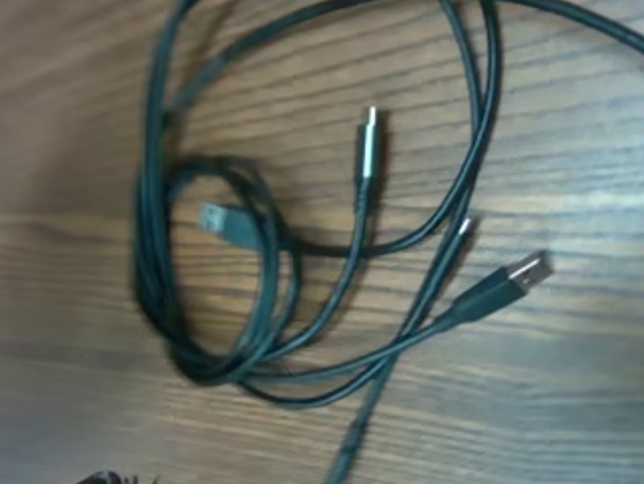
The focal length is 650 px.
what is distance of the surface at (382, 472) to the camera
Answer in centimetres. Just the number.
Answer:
27.9
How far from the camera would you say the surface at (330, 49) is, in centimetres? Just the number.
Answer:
28.2
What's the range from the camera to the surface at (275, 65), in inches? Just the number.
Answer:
11.7
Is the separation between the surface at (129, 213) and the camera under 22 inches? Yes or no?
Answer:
Yes.
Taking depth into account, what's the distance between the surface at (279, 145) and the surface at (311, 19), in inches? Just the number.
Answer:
2.2
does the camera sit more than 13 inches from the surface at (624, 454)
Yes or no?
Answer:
No.
